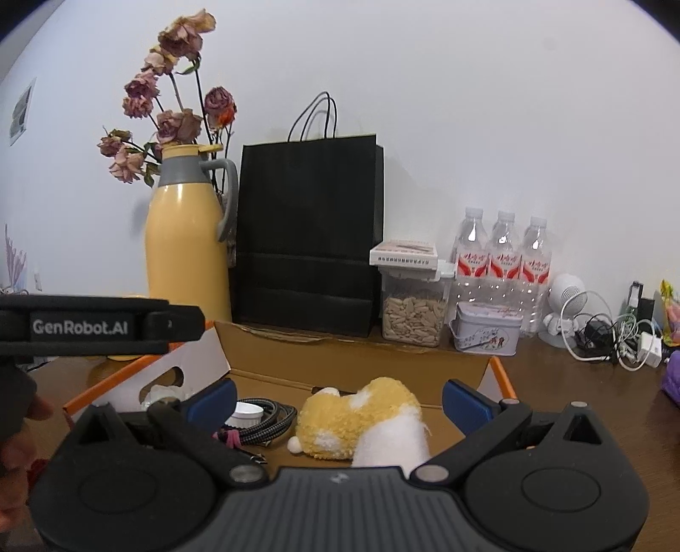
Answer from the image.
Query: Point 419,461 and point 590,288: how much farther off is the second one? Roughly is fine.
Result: Along the viewing axis, point 590,288 lies beyond point 419,461 by 31 centimetres.
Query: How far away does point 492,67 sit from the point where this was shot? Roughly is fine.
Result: Point 492,67 has a depth from the camera of 42 centimetres.
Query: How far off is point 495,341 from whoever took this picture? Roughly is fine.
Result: From where the picture was taken, point 495,341 is about 45 centimetres away.
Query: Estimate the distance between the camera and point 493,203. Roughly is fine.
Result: Judging by eye, point 493,203 is 51 centimetres from the camera.
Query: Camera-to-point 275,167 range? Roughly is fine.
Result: Relative to the camera, point 275,167 sits at a depth of 50 centimetres.
